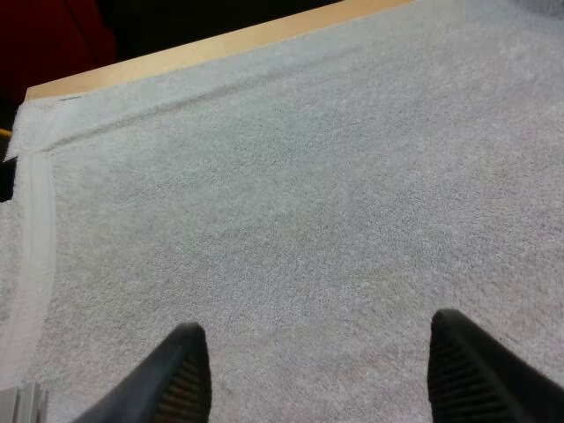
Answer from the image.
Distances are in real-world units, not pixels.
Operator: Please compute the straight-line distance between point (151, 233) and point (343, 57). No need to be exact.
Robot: about 214 mm
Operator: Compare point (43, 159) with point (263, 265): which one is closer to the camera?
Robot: point (263, 265)
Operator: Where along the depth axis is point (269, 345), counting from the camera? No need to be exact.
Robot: about 278 mm
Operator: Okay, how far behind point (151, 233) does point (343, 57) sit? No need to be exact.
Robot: about 92 mm
